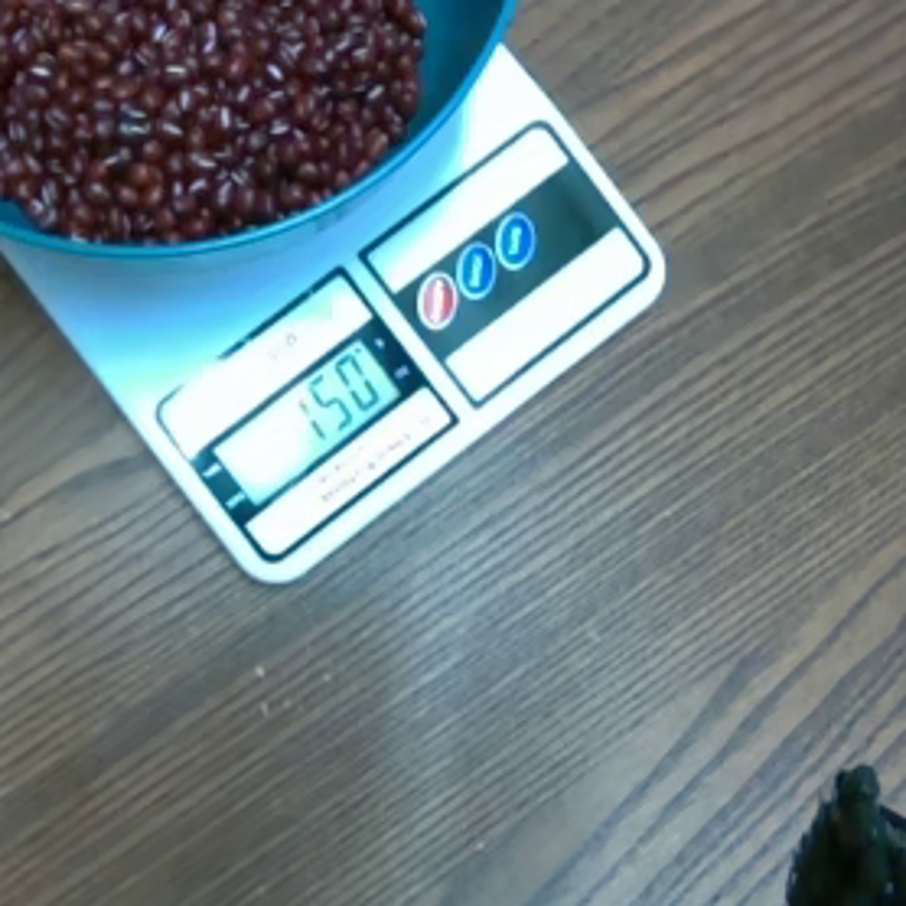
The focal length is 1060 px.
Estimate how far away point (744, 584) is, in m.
0.312
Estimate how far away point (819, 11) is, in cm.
33.3
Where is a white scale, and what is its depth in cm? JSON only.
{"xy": [317, 356], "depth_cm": 30.0}
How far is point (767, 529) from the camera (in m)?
0.314
